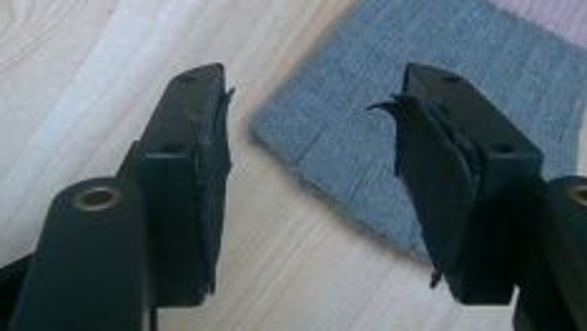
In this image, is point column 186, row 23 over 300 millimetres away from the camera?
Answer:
No
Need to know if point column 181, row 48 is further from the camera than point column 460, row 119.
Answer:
Yes
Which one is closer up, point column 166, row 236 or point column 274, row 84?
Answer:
Point column 166, row 236
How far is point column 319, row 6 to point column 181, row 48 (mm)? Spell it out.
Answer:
Fifty-eight millimetres
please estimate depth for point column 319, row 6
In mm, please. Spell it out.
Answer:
Two hundred seventeen millimetres
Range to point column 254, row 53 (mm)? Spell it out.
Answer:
Two hundred seven millimetres
